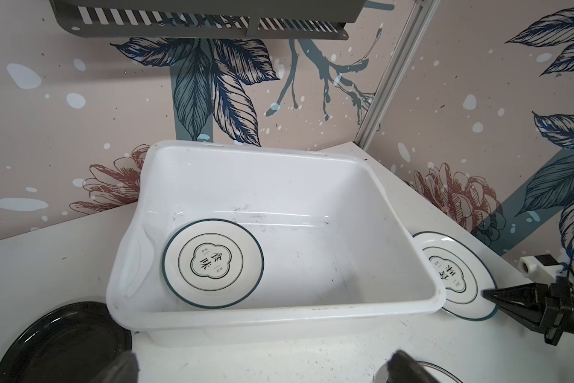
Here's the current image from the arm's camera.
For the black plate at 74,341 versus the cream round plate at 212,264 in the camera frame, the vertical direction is down.
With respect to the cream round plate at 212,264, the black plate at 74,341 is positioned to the left in the frame.
